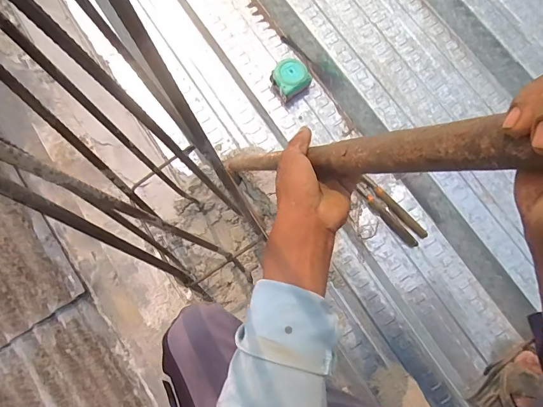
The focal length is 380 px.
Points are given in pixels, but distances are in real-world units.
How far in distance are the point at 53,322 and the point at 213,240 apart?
717mm

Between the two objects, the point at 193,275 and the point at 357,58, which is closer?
the point at 193,275

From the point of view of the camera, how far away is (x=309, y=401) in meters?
0.311

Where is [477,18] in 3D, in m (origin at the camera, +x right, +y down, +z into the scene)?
(0.461, -0.415, 0.862)

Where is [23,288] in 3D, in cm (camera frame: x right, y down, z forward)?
(-75.5, 25.9, 117.2)

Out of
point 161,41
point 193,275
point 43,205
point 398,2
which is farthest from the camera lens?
point 398,2

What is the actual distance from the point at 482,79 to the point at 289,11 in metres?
0.468

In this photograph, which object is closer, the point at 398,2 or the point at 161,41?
the point at 161,41

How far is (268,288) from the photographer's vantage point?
345 mm

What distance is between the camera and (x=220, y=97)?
0.814 m

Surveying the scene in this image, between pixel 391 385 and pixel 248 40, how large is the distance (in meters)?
0.784

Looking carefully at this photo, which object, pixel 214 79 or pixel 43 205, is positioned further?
pixel 214 79

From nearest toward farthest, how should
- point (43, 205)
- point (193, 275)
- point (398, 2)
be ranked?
point (43, 205) < point (193, 275) < point (398, 2)

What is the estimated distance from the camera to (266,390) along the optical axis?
1.001ft

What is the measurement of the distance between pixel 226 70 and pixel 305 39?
19.6cm

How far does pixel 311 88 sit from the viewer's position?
874mm

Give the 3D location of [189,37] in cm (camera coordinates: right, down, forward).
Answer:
(-18.3, -37.0, 85.5)

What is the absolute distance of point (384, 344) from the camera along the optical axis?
70.1cm

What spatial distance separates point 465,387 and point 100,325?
3.234 ft

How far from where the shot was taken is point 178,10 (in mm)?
877

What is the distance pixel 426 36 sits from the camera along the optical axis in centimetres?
90.2

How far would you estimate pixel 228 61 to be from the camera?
2.852ft

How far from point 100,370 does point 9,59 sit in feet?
3.037
